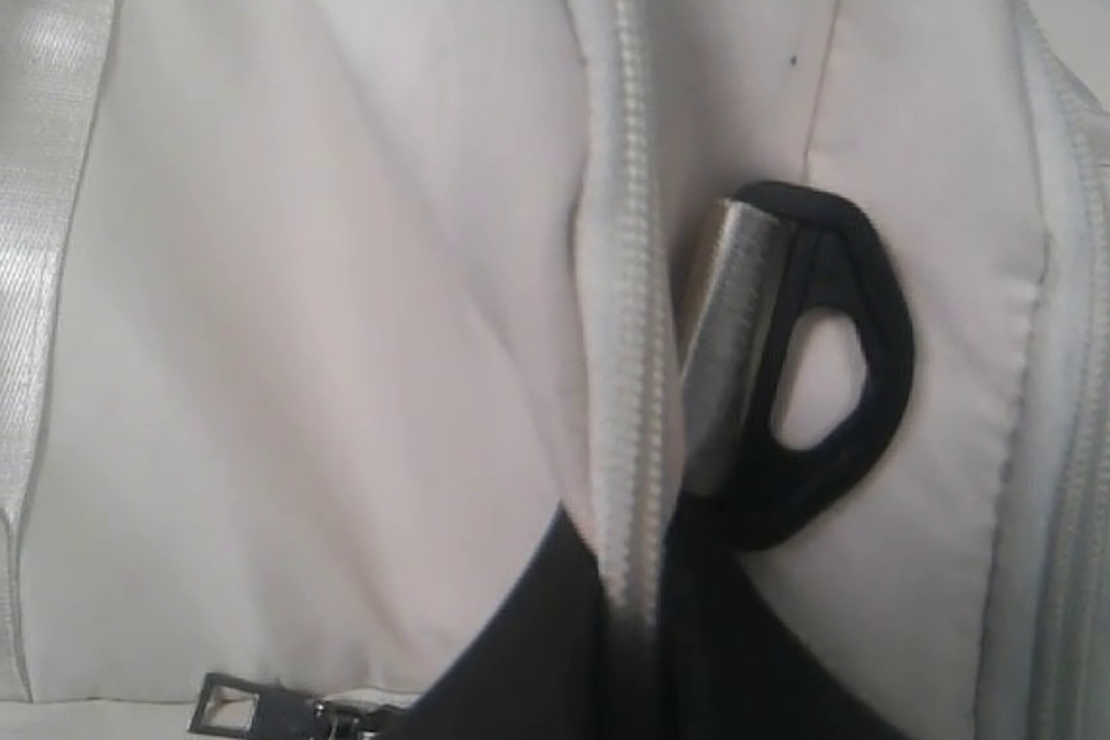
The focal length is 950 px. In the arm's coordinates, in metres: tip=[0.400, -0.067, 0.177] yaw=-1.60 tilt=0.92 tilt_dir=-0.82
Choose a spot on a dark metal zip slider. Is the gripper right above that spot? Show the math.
Dark metal zip slider: pixel (239, 709)
Where the gripper would land: (324, 554)
Error right in the image ≈ -0.012 m
Error up in the image ≈ -0.025 m
Image right, in the arm's axes = (cos(yaw), sin(yaw)) = (cos(-1.60), sin(-1.60)) = (-0.029, -1.000)
Image up, in the arm's axes = (-sin(yaw), cos(yaw)) = (1.000, -0.029)
Move = error right · image right + error up · image up = -0.012 · (-0.029, -1.000) + (-0.025) · (1.000, -0.029) = (-0.025, 0.013) m
Goal = tip + move = (0.400, -0.067) + (-0.025, 0.013) = (0.375, -0.054) m
Distance to move = √((-0.025)² + 0.013²) = 0.028 m
Lined up (within 0.02 m)? 0.028 ≥ 0.02, so no
